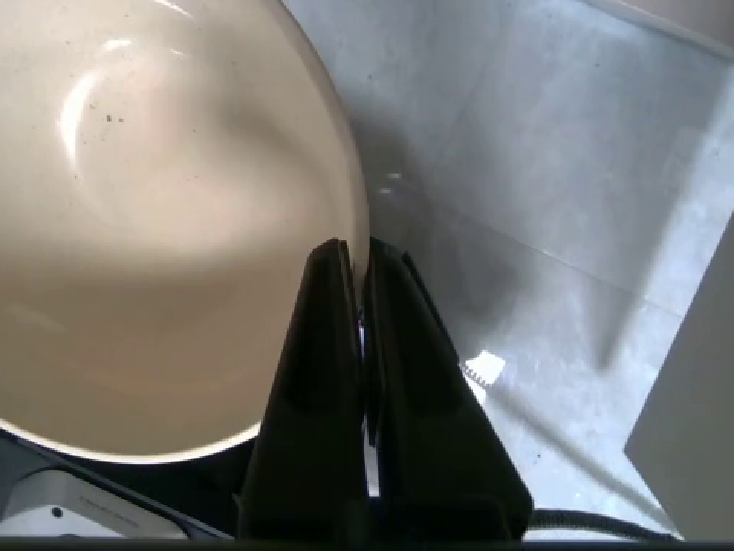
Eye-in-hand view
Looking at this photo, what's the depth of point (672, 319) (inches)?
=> Roughly 26.0in from the viewpoint.
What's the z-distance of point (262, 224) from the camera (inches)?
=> Around 6.7in.
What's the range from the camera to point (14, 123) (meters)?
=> The camera is 0.165m from point (14, 123).
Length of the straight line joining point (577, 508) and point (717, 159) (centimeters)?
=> Best guess: 49.9cm.
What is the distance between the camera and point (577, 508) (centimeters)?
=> Its depth is about 75.1cm.
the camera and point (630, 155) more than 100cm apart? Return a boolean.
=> false
